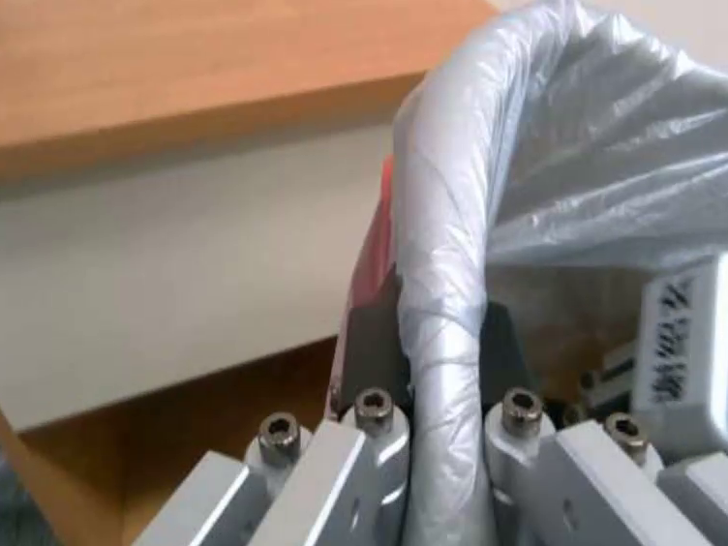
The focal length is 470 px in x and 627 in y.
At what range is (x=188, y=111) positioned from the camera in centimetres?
25.5

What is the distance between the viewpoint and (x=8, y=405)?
0.32 metres

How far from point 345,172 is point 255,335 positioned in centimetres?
11.9

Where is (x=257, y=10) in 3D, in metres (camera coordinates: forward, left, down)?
(0.366, 0.081, -0.151)

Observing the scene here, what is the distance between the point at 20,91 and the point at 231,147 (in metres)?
0.13

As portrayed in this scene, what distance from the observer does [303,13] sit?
14.03 inches

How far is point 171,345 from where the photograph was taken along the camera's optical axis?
0.34 metres

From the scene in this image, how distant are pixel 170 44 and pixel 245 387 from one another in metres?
0.39

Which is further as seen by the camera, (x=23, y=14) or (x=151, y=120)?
(x=23, y=14)

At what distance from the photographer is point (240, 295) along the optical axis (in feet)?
1.09

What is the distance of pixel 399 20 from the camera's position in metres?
0.34

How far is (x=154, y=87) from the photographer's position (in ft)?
0.91

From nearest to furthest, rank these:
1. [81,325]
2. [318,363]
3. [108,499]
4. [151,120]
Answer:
1. [151,120]
2. [81,325]
3. [108,499]
4. [318,363]

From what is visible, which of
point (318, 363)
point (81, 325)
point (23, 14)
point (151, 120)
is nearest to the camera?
point (151, 120)

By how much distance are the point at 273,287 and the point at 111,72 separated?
142 mm

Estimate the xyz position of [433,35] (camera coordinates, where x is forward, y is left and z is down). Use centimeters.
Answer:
(31.8, -4.7, -11.9)

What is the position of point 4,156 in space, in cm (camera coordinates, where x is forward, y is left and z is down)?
(23.8, 17.9, -4.3)

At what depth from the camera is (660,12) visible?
788 mm

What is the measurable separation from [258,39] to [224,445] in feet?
1.29

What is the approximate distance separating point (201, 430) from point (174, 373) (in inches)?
10.60

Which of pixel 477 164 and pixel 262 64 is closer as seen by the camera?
pixel 477 164

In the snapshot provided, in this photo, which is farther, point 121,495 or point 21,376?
point 121,495

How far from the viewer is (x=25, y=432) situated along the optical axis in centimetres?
33.3
